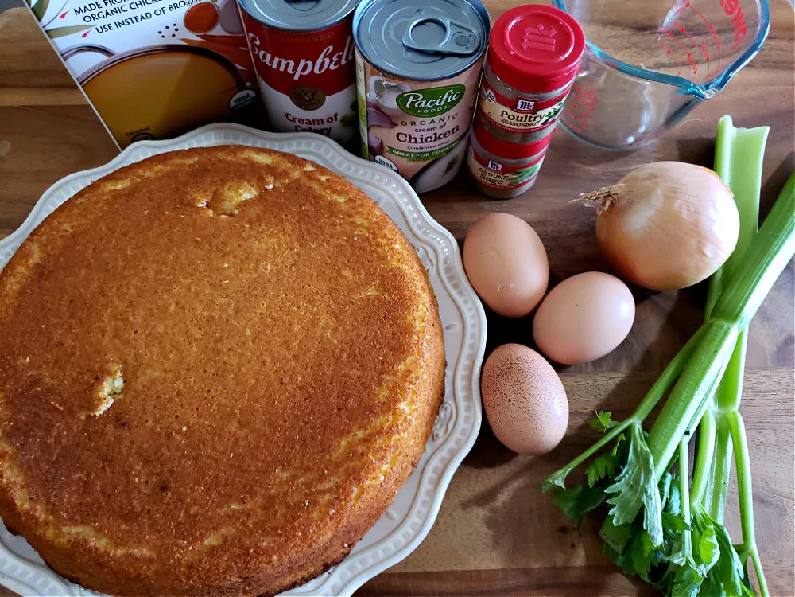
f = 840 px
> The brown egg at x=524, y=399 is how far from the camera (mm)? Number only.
400
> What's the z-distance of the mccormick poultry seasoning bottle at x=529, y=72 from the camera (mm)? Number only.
389
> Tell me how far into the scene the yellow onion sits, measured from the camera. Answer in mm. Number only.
427
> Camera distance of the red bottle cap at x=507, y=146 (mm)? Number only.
439
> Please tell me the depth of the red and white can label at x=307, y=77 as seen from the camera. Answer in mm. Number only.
427
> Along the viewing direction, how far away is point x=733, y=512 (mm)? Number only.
431
